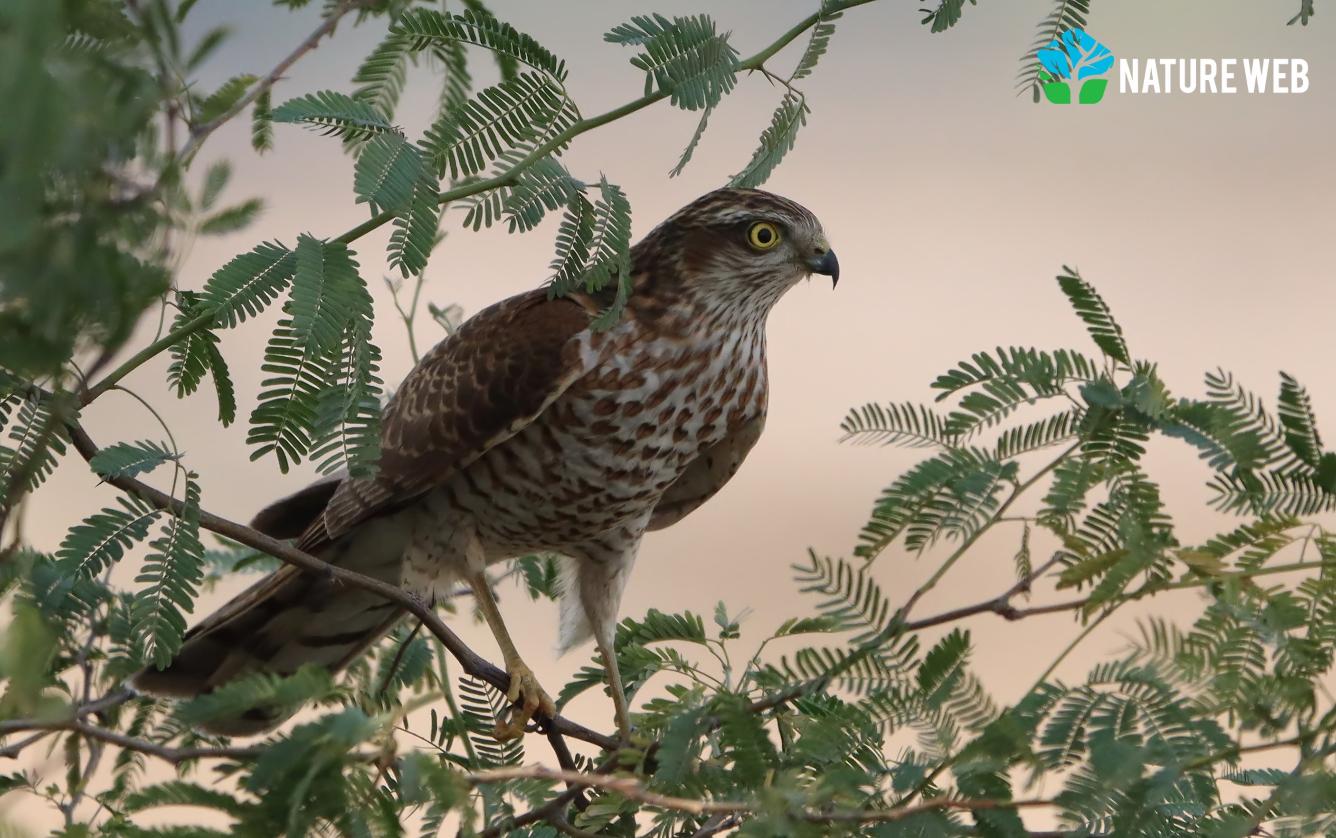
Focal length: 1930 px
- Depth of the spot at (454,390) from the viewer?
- 88 centimetres
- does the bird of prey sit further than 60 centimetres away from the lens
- yes
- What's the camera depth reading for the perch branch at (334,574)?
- 70 centimetres
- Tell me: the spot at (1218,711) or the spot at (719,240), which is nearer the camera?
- the spot at (1218,711)
